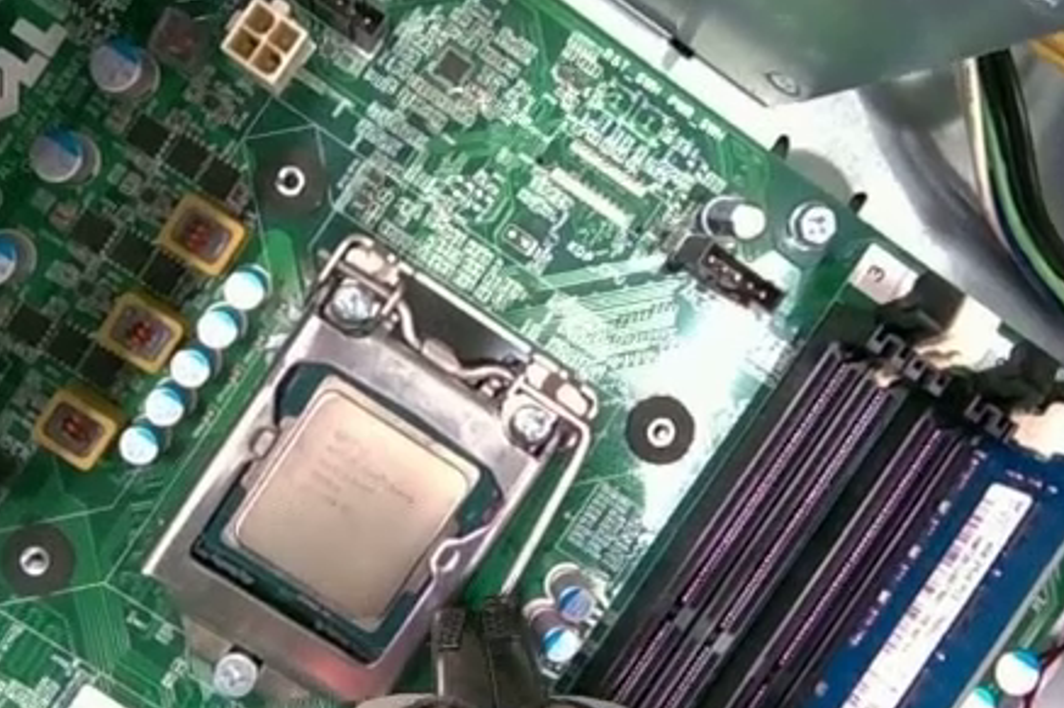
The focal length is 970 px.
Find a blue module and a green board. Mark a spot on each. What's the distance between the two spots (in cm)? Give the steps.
Blue module: at (892, 687), depth ≈ 14.7 cm
Green board: at (502, 142), depth ≈ 16.0 cm
Gap in the image plane ≈ 10.4 cm
Depth gap = 16.0 - 14.7 = 1.3 cm
Total distance = sqrt(gap in the image plane^2 + depth gap^2) = sqrt(10.4^2 + 1.3^2) = 10.5 cm
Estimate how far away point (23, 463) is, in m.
0.16
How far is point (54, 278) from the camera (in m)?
0.16
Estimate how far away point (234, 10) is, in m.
0.16
